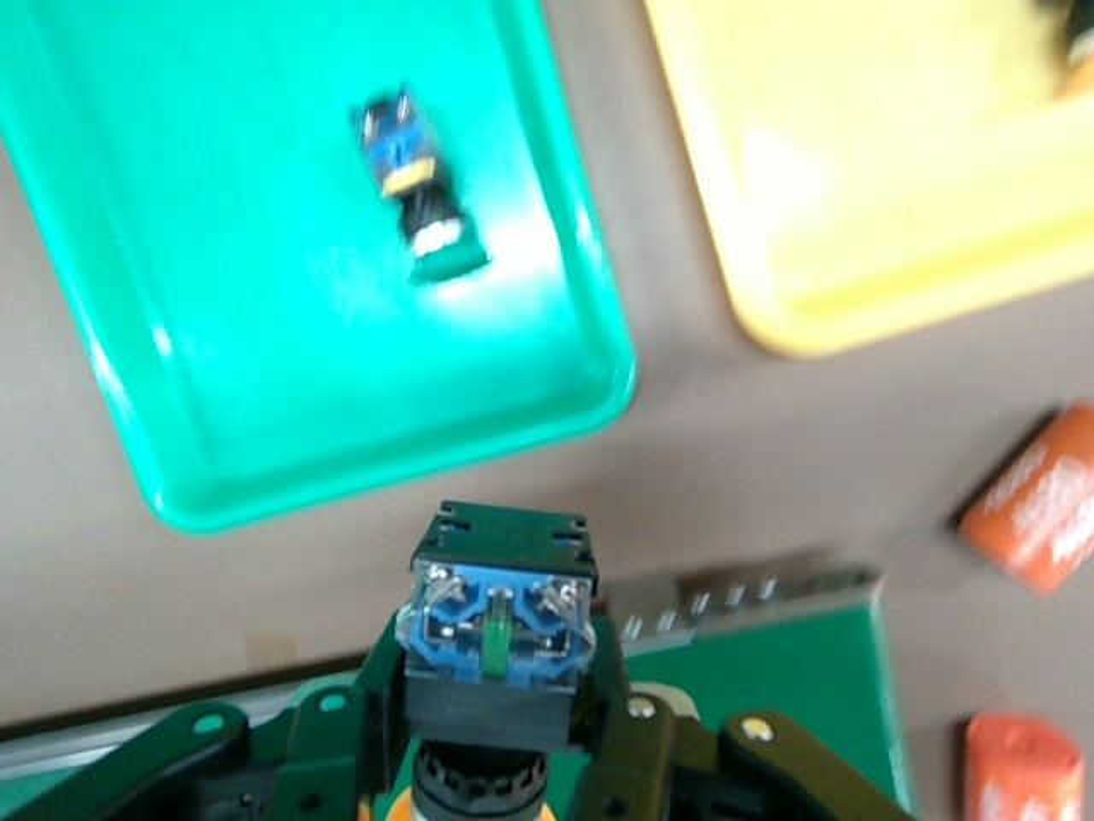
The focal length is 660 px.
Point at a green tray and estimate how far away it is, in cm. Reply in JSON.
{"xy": [282, 368], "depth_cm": 33.6}
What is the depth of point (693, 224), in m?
0.31
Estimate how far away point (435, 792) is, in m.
0.14
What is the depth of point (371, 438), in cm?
33.9
